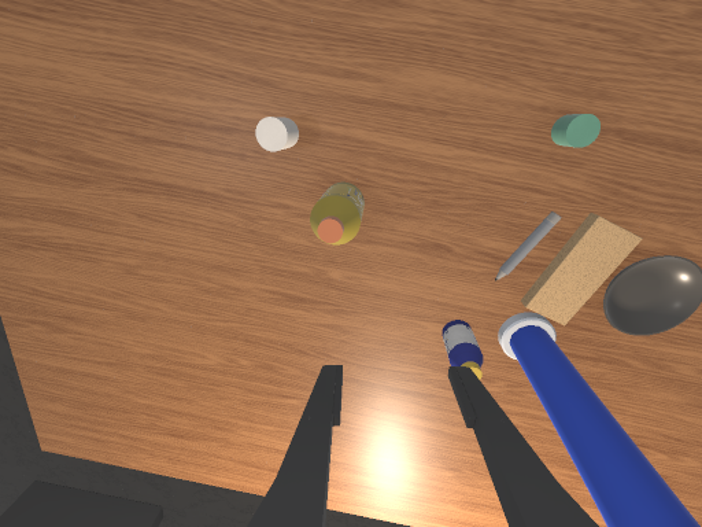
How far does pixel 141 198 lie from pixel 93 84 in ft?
0.558

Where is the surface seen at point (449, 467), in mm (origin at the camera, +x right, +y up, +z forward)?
(218, -453, 736)

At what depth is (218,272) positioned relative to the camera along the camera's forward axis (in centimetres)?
59.2

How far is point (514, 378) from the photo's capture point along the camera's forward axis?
24.63 inches

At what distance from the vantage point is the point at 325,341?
2.069 feet

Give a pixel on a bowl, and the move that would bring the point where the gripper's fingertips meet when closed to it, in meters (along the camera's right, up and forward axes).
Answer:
[653,295], offset (0.473, -0.016, 0.421)

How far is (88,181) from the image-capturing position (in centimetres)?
54.7

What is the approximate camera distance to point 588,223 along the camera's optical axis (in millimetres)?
489

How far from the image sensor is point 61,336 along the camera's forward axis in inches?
27.00

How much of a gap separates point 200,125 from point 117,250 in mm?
284

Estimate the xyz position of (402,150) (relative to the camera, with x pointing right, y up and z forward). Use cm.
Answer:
(7.5, 16.6, 48.5)

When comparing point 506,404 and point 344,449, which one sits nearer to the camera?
point 506,404

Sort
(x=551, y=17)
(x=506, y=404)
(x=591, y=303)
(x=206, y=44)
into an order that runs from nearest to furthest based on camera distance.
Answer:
(x=551, y=17)
(x=206, y=44)
(x=591, y=303)
(x=506, y=404)

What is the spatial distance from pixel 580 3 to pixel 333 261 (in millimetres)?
467

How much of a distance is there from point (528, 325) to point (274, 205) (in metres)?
0.466

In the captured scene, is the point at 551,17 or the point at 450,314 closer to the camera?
the point at 551,17

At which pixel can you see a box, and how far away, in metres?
(580, 268), 0.507 metres

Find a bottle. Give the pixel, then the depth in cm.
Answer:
[337, 213], 40.3 cm

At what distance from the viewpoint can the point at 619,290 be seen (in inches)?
21.07

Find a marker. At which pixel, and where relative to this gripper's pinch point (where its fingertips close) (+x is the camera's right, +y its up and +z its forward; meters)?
(528,244), offset (0.257, 0.065, 0.395)

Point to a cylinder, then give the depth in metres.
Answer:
(277,133), 0.430 metres

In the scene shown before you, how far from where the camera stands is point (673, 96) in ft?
1.410
